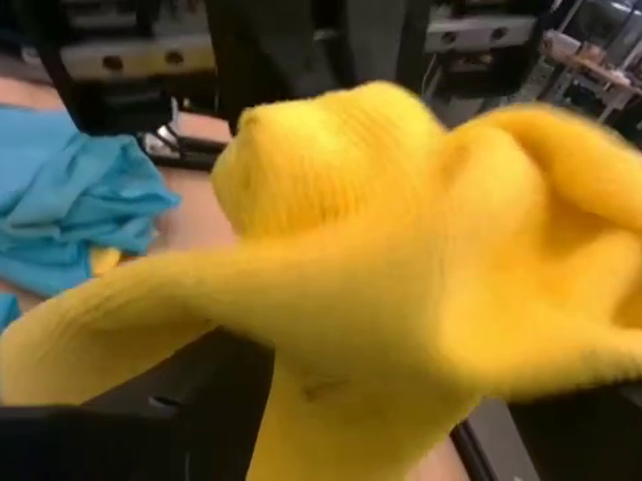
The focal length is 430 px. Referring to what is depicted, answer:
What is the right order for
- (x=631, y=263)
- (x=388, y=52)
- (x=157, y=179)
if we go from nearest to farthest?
(x=631, y=263)
(x=388, y=52)
(x=157, y=179)

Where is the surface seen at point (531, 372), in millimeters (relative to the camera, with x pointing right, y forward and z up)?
(34, 67, -21)

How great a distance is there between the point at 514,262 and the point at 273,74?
0.320ft

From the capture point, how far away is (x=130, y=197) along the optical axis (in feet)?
1.724

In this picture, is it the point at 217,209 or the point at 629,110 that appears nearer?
the point at 217,209

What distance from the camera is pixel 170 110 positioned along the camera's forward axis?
177 mm

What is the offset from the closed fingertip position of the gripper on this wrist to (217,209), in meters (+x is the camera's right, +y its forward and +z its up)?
(-0.169, 0.545, 0.066)

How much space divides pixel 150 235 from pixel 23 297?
5.85 inches

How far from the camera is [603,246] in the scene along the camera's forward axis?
0.239ft

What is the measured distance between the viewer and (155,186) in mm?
561

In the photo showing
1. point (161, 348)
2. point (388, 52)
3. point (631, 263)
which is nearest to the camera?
point (631, 263)

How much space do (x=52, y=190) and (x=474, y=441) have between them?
0.541 metres

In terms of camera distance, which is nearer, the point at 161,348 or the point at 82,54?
the point at 161,348

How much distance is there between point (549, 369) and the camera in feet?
0.219

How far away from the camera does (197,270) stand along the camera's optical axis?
7.7cm

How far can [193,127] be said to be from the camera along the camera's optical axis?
0.774 m

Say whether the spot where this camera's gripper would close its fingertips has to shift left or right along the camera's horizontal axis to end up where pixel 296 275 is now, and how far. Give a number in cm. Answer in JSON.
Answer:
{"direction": "left", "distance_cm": 2.0}

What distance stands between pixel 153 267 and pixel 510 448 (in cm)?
55.1

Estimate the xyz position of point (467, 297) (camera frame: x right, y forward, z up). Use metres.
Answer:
(0.024, 0.071, -0.009)

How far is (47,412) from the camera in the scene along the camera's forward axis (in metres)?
0.036

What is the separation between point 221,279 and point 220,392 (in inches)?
0.72

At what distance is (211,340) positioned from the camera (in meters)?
0.081

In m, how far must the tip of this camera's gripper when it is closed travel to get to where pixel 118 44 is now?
0.125

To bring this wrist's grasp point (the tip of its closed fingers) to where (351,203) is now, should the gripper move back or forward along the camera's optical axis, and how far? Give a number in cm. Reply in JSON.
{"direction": "back", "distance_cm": 3.4}

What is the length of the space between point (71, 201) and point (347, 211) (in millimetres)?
486

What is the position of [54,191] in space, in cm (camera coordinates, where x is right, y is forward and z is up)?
(-28.3, 47.4, 5.2)
